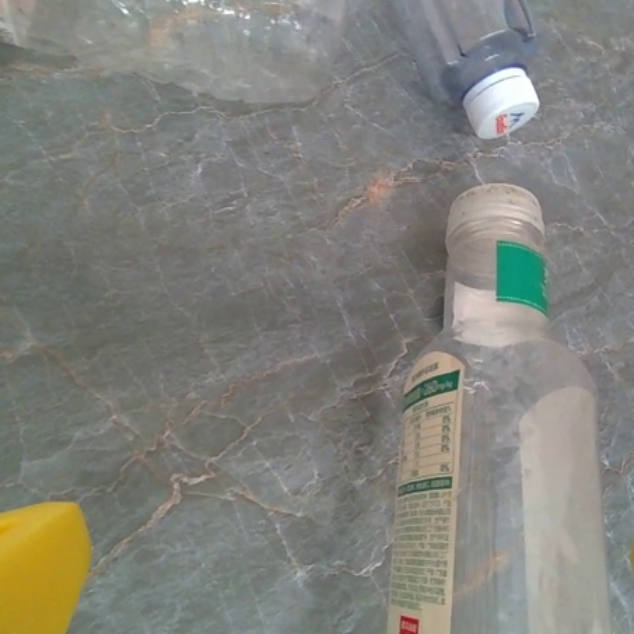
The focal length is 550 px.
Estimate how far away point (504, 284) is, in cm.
20.5
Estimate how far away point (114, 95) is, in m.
0.213
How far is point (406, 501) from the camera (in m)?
0.187
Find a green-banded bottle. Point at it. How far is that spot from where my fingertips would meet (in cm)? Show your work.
Where the fingertips would meet: at (359, 529), depth ≈ 9.4 cm
Green-banded bottle: at (500, 451), depth ≈ 17.0 cm
Forward = object depth - fingertip depth = 17.0 - 9.4 = 7.6 cm
Right of the fingertips ≈ 4.5 cm
Down from the fingertips ≈ 0.4 cm
Straight-line distance = √(forward² + right² + down²) = √(7.6² + 4.5² + 0.4²) = 8.8 cm
